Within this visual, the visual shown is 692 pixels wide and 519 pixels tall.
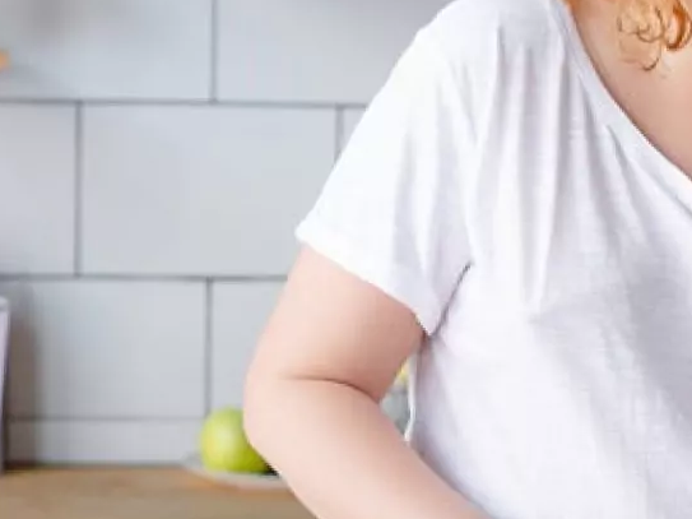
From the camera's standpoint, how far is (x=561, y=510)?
1368 mm

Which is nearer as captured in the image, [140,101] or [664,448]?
[664,448]

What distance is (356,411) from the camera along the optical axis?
1.35 m

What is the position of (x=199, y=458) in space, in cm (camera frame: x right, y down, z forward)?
(-17, 22, 260)

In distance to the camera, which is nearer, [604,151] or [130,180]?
[604,151]

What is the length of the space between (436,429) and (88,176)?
127 centimetres

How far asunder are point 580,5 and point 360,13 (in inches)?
47.7

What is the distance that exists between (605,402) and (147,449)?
1366 millimetres

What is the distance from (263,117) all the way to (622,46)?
4.10ft

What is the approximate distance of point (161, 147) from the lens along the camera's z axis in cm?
264

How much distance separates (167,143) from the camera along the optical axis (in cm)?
264

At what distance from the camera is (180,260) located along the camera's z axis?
265 centimetres

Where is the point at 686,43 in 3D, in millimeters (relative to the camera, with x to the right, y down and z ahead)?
(207, -131, 1395)

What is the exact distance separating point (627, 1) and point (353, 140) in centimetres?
19

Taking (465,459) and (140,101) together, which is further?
(140,101)

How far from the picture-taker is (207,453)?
2.56 m

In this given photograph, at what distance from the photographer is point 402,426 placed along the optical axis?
2389 millimetres

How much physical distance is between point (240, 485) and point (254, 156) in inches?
15.6

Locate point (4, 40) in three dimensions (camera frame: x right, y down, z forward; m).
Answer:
(-0.39, -0.25, 2.61)

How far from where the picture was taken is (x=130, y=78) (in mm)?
2627

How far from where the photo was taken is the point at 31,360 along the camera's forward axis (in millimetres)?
2647
